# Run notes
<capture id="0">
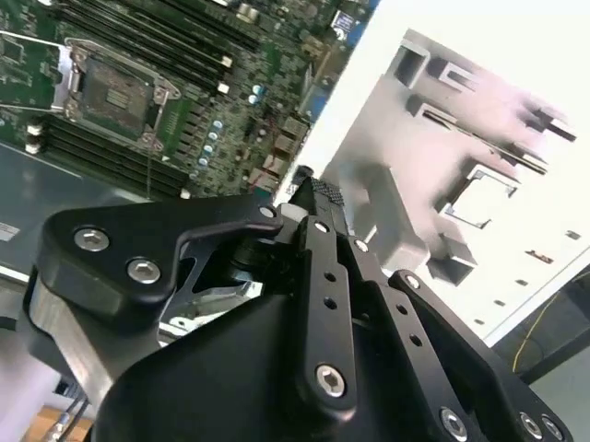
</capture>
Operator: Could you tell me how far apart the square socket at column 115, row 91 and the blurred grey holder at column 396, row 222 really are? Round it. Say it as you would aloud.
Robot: Eleven inches
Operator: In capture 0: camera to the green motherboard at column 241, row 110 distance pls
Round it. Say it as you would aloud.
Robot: Thirteen inches
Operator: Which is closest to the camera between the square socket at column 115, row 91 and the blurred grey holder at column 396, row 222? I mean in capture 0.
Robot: The blurred grey holder
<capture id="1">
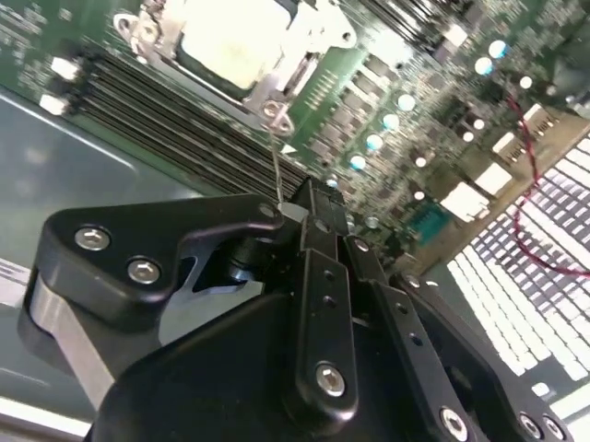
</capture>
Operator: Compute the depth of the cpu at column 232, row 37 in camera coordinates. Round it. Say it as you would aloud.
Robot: Seven inches
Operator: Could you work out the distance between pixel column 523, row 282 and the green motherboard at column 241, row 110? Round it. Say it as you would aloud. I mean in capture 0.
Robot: Sixteen inches
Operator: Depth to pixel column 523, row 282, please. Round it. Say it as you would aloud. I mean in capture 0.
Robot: Eighteen inches
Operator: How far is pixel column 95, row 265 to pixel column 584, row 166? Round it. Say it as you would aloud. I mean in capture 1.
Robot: Eight inches
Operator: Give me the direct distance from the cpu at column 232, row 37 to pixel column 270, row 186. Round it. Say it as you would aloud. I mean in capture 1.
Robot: Three inches
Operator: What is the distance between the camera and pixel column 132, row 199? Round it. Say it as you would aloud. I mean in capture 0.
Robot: Fifteen inches
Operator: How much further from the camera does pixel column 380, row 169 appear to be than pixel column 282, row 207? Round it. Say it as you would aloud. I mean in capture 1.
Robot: Three inches
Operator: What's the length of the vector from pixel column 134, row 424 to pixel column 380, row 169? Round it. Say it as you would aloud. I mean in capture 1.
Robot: Eight inches
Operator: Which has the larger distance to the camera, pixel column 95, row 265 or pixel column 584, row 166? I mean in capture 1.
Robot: Pixel column 584, row 166
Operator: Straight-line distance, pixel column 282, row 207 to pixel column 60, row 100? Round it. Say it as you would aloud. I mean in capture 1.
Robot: Five inches
